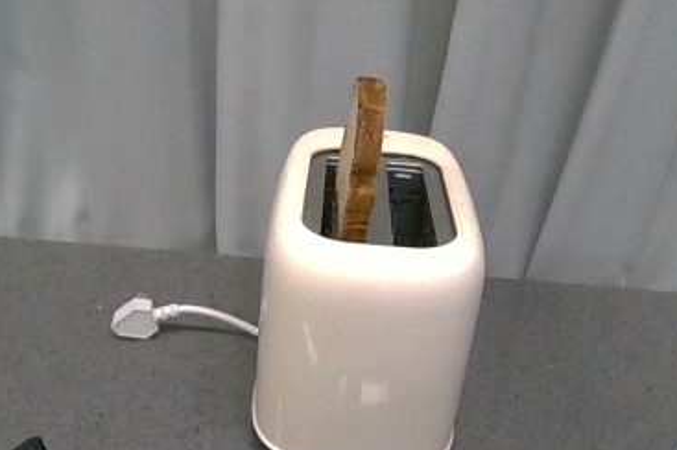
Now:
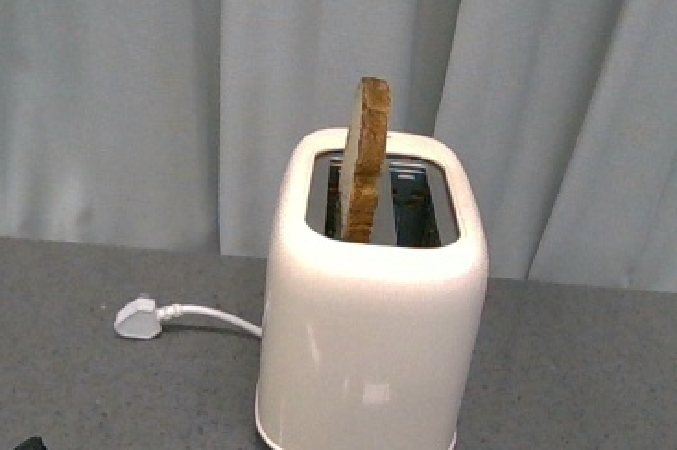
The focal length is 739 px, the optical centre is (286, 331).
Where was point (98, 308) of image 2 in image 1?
[95, 308]
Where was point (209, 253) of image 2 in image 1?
[206, 253]
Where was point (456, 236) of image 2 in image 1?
[453, 235]
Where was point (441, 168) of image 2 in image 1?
[438, 167]
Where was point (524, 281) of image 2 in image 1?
[522, 280]
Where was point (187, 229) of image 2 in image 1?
[184, 229]
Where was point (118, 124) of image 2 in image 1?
[115, 124]
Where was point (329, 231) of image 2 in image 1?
[325, 230]
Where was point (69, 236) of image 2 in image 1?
[66, 237]
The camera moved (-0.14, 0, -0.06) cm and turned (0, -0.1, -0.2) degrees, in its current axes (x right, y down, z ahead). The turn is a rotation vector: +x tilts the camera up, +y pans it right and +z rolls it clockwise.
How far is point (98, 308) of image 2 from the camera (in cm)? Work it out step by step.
In image 1: (95, 308)
Lens distortion: small
Without the rotation = (95, 308) rotated by (0, 0.1, 0.2) degrees = (96, 307)
Parallax in x = 96 - 98 = -2 px, too small to triangulate
Depth by eye: about 64.1 cm
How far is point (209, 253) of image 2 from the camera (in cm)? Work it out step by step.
In image 1: (206, 253)
Lens distortion: small
Without the rotation = (206, 253) rotated by (0, 0.1, 0.2) degrees = (208, 253)
Parallax in x = 208 - 209 = -1 px, too small to triangulate
Depth by eye: about 73.6 cm
